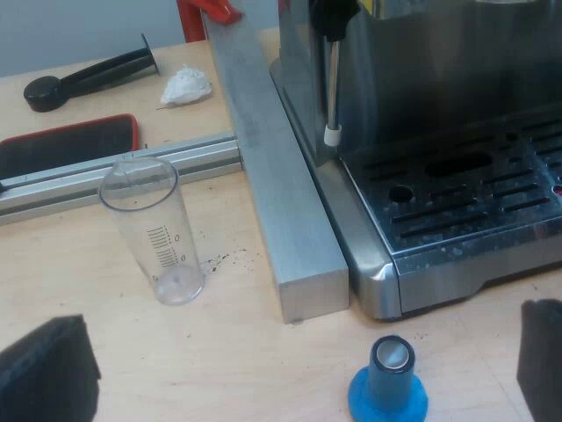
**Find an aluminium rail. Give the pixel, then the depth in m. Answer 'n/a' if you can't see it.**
x=66, y=190, 0.498 m

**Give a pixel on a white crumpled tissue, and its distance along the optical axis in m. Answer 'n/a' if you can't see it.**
x=187, y=85, 0.605 m

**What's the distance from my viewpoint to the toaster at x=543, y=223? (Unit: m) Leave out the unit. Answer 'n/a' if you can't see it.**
n/a

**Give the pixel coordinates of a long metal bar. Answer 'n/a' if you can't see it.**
x=273, y=194

